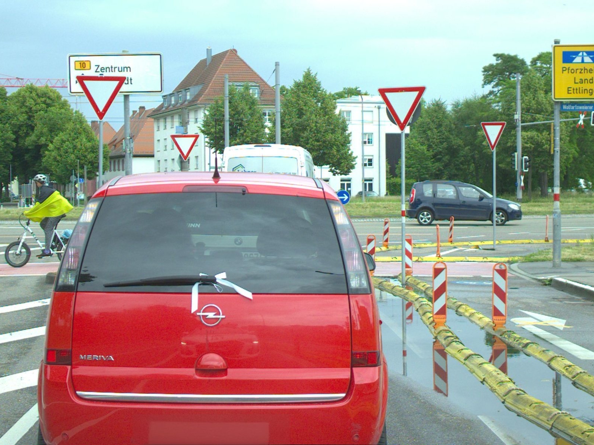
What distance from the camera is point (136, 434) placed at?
557 centimetres

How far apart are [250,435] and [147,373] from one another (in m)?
0.53

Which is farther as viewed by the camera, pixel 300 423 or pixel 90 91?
pixel 90 91

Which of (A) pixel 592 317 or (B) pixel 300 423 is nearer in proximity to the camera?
(B) pixel 300 423

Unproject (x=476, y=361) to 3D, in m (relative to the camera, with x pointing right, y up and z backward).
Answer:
(1.56, -1.21, -11.13)

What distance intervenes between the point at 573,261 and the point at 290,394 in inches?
878

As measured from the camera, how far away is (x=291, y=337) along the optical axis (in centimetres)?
562

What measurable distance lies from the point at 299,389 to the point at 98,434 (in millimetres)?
907

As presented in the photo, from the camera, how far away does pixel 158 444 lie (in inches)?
220

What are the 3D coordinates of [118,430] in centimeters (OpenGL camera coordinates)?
(-78, -91, -558)

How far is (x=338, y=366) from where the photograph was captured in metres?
5.66

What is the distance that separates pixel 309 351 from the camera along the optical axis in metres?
5.63

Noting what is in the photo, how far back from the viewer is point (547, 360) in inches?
459

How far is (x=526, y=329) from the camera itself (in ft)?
47.5

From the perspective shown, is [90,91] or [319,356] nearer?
[319,356]

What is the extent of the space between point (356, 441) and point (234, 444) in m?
0.55

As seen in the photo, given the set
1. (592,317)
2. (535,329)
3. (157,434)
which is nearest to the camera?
(157,434)

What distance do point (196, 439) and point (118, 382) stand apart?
17.2 inches

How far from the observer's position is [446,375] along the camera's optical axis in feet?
45.3

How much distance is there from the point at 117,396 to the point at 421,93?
15709mm

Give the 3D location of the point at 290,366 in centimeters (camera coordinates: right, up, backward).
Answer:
(-3, -64, -565)

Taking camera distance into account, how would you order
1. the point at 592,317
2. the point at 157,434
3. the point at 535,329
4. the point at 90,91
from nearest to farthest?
1. the point at 157,434
2. the point at 535,329
3. the point at 592,317
4. the point at 90,91

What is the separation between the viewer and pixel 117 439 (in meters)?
5.57
